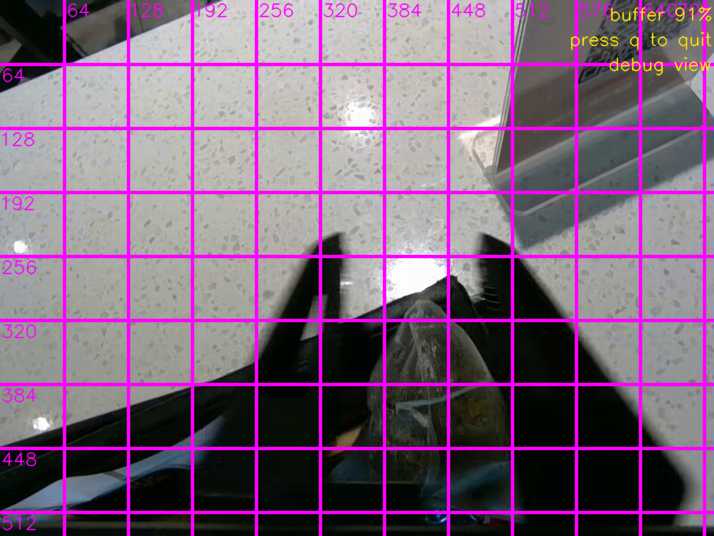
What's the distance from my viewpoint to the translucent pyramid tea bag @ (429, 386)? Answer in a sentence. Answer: Measured from the camera, the translucent pyramid tea bag @ (429, 386) is 10.2 centimeters away.
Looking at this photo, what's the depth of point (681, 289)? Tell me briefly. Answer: The photo places point (681, 289) at a depth of 20.1 centimeters.
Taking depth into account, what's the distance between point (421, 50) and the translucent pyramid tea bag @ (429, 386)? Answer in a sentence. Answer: The translucent pyramid tea bag @ (429, 386) lies at a distance from point (421, 50) of about 20.4 centimeters.
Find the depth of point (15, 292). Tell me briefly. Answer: The distance between the lens and point (15, 292) is 25.8 centimeters.
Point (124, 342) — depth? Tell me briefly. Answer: The camera's distance to point (124, 342) comes out to 24.1 centimeters.
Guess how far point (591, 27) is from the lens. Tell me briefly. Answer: Point (591, 27) has a depth from the camera of 14.5 centimeters.
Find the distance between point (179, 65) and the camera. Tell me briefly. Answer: From the lens, point (179, 65) is about 27.5 centimeters away.
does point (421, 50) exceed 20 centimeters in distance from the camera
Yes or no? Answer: yes
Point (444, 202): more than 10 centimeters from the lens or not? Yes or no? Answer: yes
